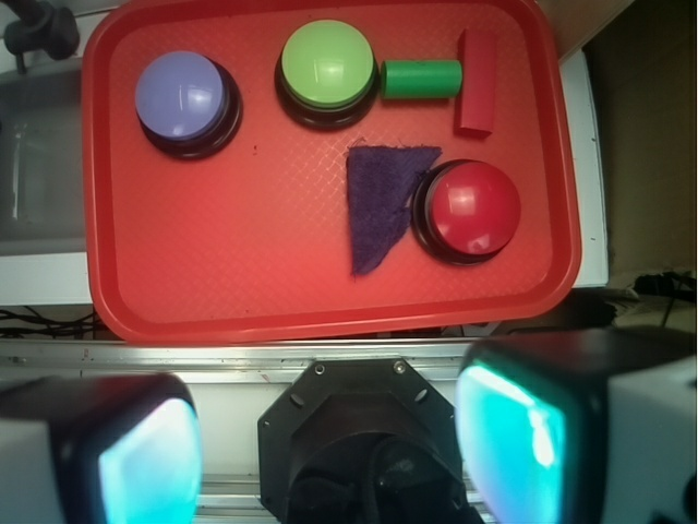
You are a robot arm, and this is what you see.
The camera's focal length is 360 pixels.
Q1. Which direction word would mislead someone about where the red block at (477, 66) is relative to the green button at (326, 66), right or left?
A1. Left.

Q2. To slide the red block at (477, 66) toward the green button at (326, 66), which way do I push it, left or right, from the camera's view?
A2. Left.

